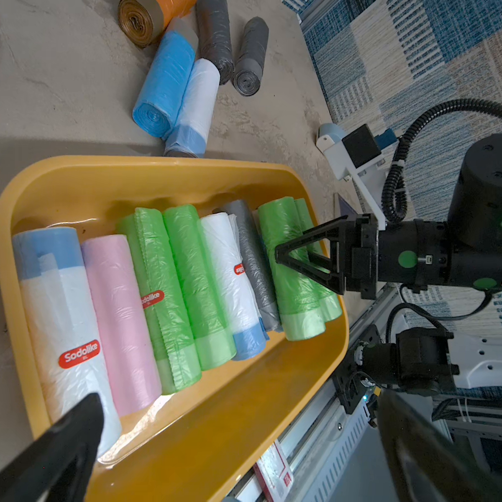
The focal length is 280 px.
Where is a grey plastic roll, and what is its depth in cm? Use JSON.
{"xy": [254, 257], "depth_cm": 32.7}
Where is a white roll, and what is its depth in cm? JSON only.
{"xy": [237, 293], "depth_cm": 29.5}
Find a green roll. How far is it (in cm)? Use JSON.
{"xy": [215, 344], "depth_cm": 26.3}
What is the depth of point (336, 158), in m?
0.277
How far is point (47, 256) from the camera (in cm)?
18.8
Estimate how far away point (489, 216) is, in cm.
19.6
